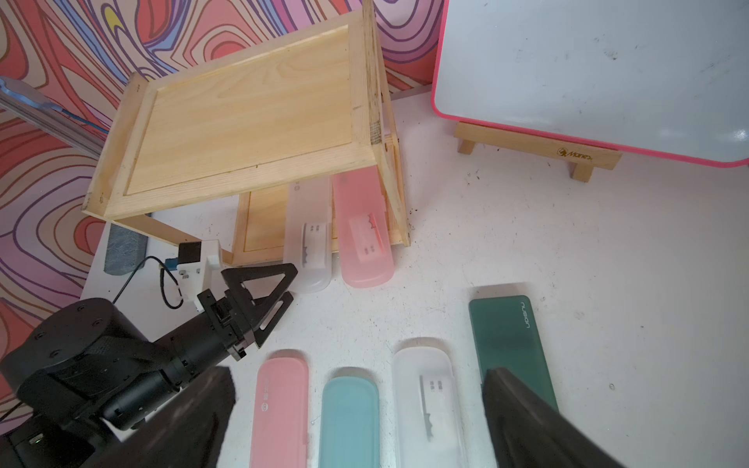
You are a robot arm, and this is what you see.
**Question:** Which way is the pink pencil case @ [282, 392] from the hand, and how far along each of the hand's axes?
A: left 11.1 cm; up 25.4 cm; forward 16.8 cm
B: right 11.1 cm; down 25.4 cm; forward 16.8 cm
C: left 11.1 cm; down 25.4 cm; forward 16.8 cm
D: right 11.1 cm; up 25.4 cm; forward 16.8 cm
**Answer:** C

**Question:** how far is the teal case @ [349, 429] off the gripper centerline, left or right?
**Answer:** left 1.7 cm

**Question:** find the forward offset of the teal case @ [349, 429] from the fingertips along the gripper's axis
A: 13.1 cm
B: 28.6 cm
C: 62.3 cm
**Answer:** A

**Question:** From the gripper's perspective, how far above or below its aim is the teal case @ [349, 429]?
A: down 26.9 cm
B: up 26.9 cm
**Answer:** A

